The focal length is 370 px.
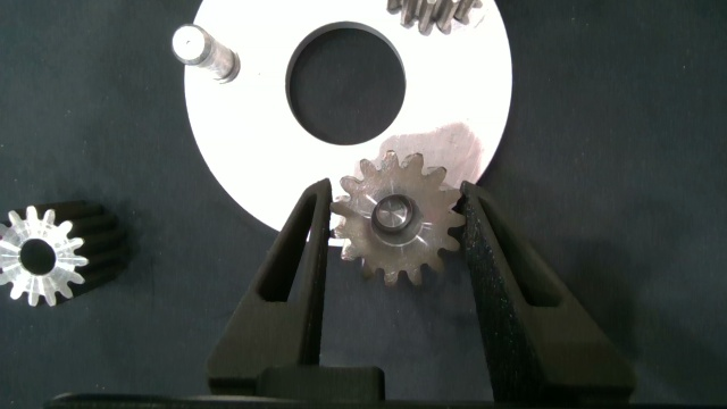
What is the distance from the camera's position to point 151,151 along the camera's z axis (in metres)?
0.163

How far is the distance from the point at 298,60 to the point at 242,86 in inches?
1.03

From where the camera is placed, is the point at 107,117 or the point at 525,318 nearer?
the point at 525,318

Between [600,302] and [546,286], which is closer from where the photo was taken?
[546,286]

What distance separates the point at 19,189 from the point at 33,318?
62mm

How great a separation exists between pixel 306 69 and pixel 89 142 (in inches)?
4.07

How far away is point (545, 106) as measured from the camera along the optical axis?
0.157m

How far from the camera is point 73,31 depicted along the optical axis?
159mm

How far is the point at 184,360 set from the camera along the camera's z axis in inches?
6.82

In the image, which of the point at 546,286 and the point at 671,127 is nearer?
the point at 546,286

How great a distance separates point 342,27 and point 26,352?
21.2cm

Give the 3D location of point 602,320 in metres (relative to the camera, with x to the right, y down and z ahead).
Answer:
(0.109, 0.053, 0.166)

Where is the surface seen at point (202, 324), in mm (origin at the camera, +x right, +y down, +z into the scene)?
(-75, 56, 171)

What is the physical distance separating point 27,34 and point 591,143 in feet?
0.821

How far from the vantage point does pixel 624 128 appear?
15.7cm

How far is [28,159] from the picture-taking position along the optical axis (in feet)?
0.545

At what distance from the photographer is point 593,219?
0.162 metres

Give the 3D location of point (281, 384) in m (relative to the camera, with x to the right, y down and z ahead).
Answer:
(-0.014, 0.030, 0.061)

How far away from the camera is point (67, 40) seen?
0.160 m

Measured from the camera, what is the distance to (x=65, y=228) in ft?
0.471

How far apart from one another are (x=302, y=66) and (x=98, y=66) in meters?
0.091
